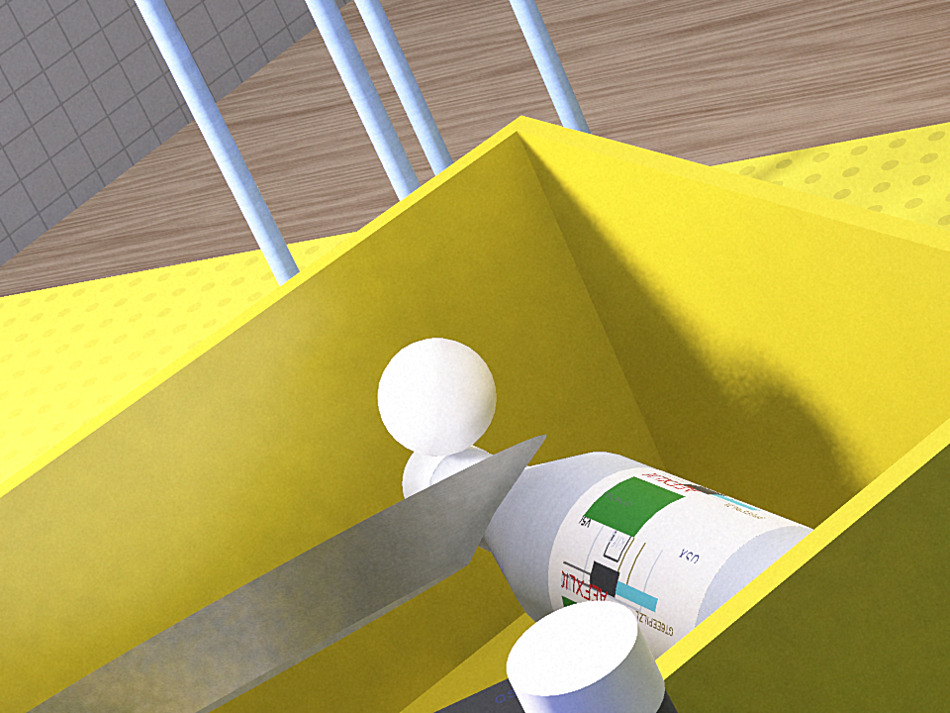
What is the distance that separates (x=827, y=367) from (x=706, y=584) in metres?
0.143

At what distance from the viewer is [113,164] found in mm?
3660

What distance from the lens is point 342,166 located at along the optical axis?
339.8 centimetres

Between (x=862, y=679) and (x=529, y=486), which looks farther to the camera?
(x=529, y=486)

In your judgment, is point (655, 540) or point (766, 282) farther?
point (766, 282)

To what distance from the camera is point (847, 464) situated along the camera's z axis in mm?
885

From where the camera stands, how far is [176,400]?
0.885 meters

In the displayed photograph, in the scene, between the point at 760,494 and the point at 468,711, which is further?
the point at 760,494

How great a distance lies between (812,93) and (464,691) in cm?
216.8

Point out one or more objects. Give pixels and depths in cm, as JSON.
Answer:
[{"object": "ball", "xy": [436, 397], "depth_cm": 86.4}]

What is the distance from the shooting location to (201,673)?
724mm

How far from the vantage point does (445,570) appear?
2.509 feet

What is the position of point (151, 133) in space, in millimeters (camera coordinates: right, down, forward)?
(-455, -314, 3693)

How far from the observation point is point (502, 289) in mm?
948

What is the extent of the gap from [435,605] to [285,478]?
8.6 centimetres

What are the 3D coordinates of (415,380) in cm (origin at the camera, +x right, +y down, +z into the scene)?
(-2.0, 0.8, 86.6)

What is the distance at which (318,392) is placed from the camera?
3.003 ft

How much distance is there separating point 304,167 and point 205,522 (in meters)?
2.563
